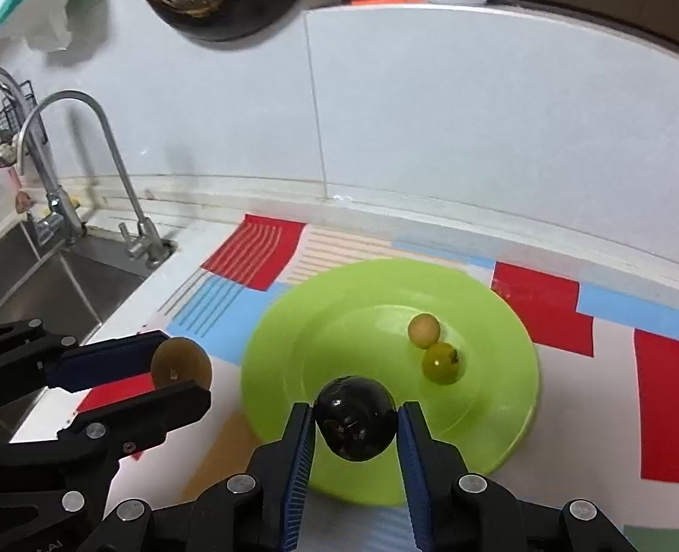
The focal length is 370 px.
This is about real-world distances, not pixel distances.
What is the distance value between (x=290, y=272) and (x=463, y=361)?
194mm

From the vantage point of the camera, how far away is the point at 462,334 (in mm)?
283

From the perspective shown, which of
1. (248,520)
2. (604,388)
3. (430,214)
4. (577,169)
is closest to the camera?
(248,520)

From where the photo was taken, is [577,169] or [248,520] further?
[577,169]

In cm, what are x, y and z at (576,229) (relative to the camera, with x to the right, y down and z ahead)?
(21.8, -4.8, 29.5)

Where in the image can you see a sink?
[28, 289]

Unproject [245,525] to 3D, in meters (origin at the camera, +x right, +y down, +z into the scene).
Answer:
(-0.020, 0.050, 0.062)

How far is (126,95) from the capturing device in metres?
0.425

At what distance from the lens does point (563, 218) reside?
0.972ft

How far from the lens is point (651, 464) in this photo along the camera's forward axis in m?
0.175

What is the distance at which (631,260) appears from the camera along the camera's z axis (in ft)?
0.901

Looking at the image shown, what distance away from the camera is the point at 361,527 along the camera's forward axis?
0.187 meters

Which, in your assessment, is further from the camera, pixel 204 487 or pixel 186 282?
pixel 186 282

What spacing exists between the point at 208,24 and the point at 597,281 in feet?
1.459

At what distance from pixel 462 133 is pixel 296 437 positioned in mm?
288

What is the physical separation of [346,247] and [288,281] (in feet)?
0.223

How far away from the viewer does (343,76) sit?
0.307 metres

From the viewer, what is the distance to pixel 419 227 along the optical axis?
358mm
